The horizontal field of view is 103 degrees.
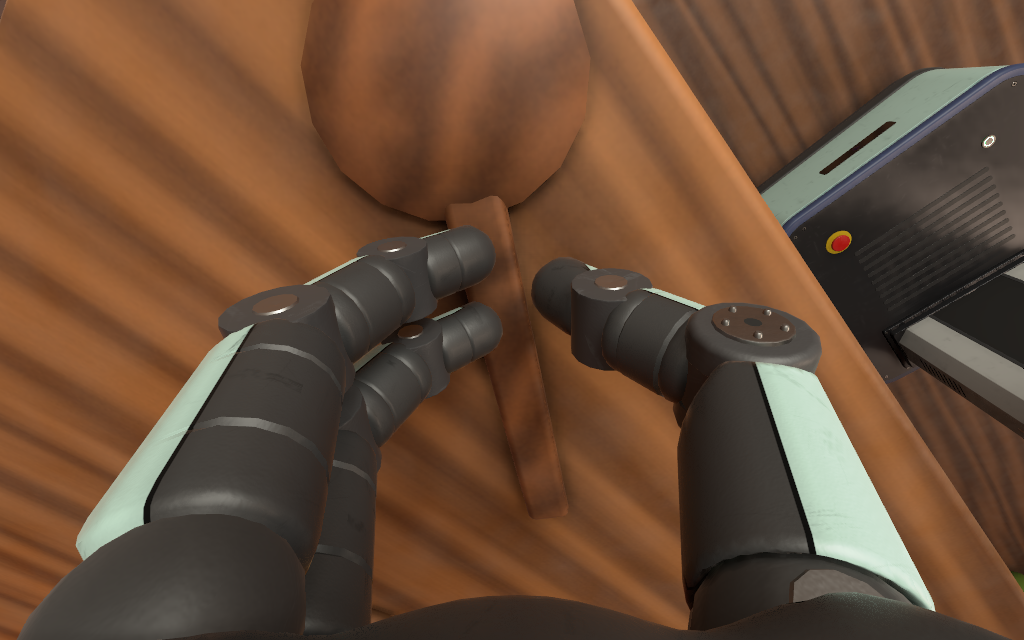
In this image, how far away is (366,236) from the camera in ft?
0.561

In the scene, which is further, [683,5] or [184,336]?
[683,5]

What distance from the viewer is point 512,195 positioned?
155 mm

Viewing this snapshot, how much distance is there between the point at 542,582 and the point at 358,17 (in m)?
0.335

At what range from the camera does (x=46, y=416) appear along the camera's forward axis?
222 mm

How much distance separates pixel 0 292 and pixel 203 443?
0.235m

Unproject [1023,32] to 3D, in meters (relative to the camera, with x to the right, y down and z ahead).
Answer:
(1.081, -0.608, 0.866)

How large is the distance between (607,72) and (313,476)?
149 millimetres

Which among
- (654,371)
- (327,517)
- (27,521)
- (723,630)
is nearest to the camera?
(723,630)

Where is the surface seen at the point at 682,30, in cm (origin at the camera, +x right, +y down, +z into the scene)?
(36.3, -61.6, 87.1)

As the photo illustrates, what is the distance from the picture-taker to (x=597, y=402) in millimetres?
213

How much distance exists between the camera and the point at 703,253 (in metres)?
0.173

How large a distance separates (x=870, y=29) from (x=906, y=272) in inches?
20.47

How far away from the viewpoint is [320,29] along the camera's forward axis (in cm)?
13.0

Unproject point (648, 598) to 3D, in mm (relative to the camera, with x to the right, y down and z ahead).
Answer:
(101, 206, 302)

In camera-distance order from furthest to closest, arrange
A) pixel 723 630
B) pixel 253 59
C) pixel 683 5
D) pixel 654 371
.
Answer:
pixel 683 5
pixel 253 59
pixel 654 371
pixel 723 630

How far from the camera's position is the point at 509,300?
17.4cm

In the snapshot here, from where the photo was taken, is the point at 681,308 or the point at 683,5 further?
the point at 683,5

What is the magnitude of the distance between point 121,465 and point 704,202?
34.2 cm

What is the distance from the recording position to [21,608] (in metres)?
0.321

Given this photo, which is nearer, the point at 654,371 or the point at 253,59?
the point at 654,371

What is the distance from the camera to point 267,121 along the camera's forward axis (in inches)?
5.92

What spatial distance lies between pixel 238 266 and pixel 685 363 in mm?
183
